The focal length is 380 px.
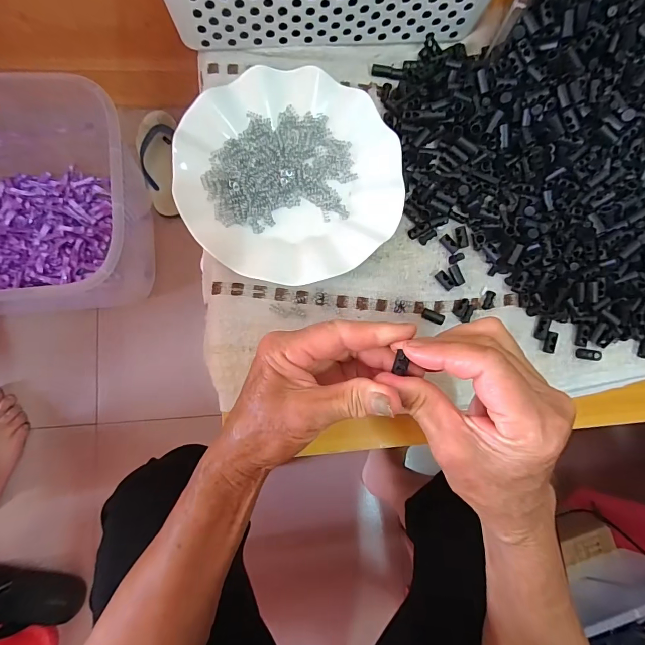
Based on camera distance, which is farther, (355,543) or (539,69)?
(355,543)

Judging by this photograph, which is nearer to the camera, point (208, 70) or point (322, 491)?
point (208, 70)

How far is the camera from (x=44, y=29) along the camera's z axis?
65.5 cm

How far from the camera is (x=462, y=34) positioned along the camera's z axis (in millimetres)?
351

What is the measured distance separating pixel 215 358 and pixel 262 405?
93mm

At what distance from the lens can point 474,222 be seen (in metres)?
0.334

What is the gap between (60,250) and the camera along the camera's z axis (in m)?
0.750

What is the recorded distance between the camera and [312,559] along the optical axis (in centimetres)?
75.6

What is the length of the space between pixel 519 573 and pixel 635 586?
1.512ft

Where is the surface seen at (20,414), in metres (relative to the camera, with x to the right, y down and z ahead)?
(-0.583, 0.178, 0.732)

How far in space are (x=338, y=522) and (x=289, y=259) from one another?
65.0 centimetres

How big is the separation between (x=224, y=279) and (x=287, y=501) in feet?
1.904

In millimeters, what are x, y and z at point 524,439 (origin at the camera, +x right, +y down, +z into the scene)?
(101, 58, 190)

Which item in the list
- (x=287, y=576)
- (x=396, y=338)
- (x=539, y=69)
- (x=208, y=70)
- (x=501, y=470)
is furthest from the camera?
(x=287, y=576)

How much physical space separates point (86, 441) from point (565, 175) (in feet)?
2.862

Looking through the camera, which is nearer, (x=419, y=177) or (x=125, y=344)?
(x=419, y=177)

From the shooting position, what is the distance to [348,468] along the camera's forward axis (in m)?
0.767

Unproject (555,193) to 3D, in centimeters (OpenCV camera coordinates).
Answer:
(20.4, -11.3, 33.1)

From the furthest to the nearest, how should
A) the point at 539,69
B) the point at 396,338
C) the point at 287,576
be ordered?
the point at 287,576
the point at 539,69
the point at 396,338

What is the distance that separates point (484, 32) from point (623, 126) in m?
0.153

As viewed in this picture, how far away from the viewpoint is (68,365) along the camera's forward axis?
0.758m

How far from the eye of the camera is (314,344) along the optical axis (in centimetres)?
23.4

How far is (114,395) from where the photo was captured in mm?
774
